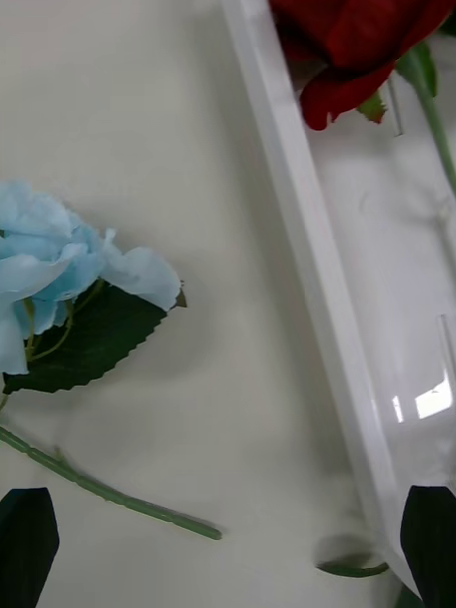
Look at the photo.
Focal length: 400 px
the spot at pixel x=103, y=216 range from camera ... 22cm
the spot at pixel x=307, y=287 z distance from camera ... 20cm
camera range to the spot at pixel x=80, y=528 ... 25cm
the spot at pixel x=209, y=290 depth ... 23cm
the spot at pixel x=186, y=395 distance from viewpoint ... 24cm
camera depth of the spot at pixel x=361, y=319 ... 23cm
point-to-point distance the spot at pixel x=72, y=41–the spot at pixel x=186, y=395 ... 21cm
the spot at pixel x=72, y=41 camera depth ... 21cm
